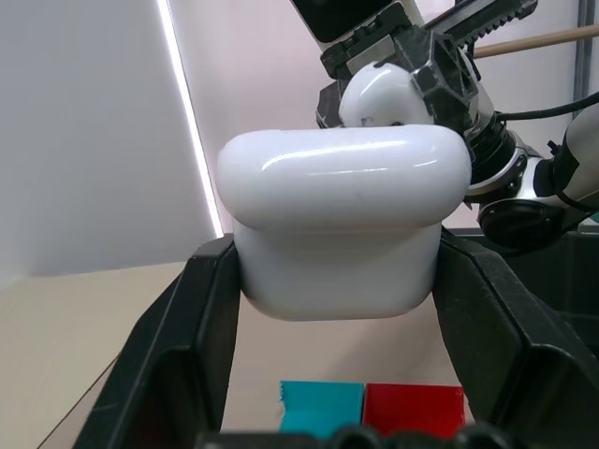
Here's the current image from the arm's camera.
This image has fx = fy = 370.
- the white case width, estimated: 45 mm.
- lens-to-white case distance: 74 mm.
